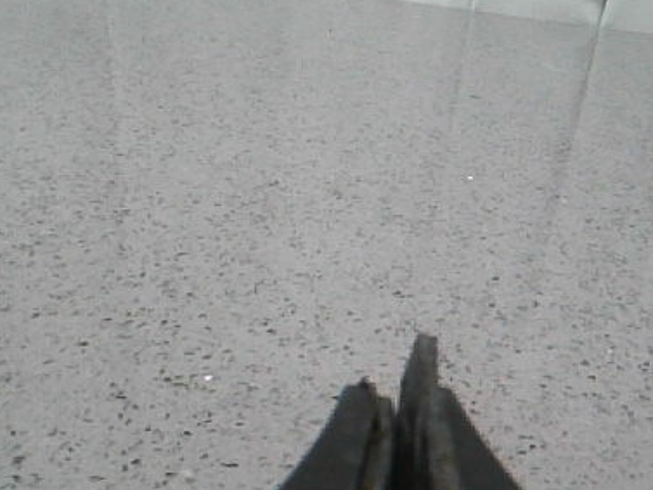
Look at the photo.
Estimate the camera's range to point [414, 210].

It's 36cm away.

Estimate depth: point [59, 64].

Roughly 48cm.

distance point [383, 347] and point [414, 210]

The distance is about 11cm.

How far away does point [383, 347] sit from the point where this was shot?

26cm from the camera.

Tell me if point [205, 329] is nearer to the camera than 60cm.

yes

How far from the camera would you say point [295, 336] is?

Depth: 27cm.

